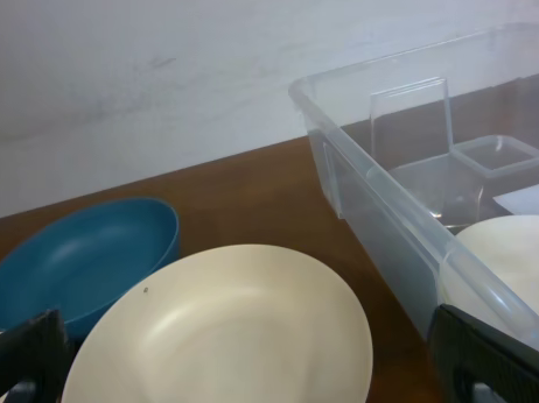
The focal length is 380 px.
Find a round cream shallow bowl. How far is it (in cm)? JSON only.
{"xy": [239, 329], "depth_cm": 31.3}
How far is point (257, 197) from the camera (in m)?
0.49
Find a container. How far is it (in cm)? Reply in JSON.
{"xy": [462, 121], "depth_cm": 46.3}
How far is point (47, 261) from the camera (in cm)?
44.0
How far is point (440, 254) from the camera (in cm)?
15.6
